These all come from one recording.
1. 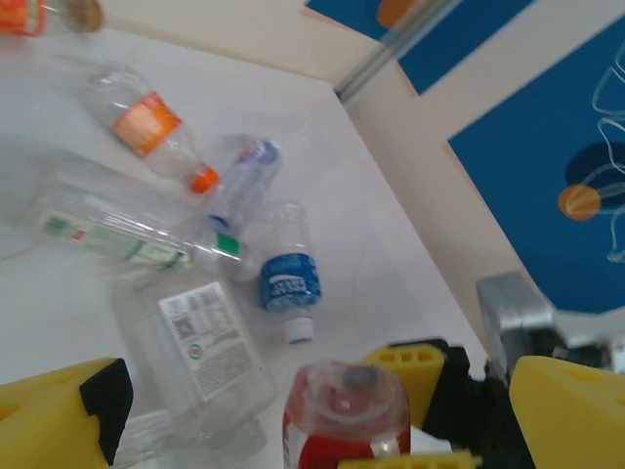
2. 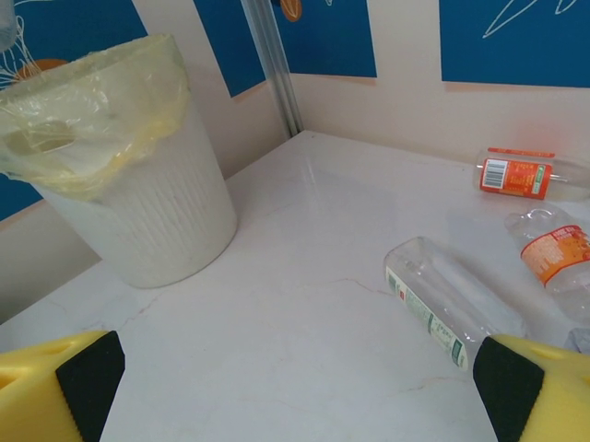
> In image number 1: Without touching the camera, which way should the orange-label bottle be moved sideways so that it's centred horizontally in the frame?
right
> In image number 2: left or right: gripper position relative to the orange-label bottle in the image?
left
